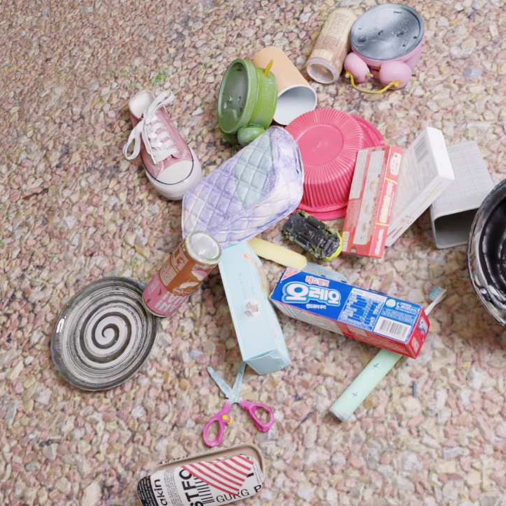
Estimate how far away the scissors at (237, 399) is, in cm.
87.4
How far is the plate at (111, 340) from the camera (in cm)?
96.7
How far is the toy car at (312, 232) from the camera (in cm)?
93.6
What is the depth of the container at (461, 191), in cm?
87.9
